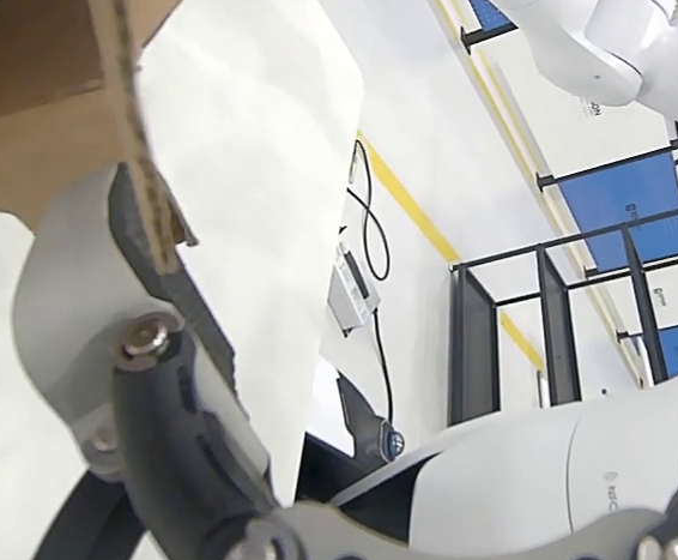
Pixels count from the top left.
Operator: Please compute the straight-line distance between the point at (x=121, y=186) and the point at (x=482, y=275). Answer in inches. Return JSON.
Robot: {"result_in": 103.4}
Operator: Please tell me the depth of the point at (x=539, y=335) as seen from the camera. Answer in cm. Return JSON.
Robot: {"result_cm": 307.8}
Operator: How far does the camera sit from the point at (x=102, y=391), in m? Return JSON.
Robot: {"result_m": 0.091}
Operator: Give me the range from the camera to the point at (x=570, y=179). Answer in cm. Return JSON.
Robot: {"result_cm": 368.0}
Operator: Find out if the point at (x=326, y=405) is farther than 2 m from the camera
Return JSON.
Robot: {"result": false}
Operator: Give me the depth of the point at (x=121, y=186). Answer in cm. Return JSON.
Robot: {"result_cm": 11.2}
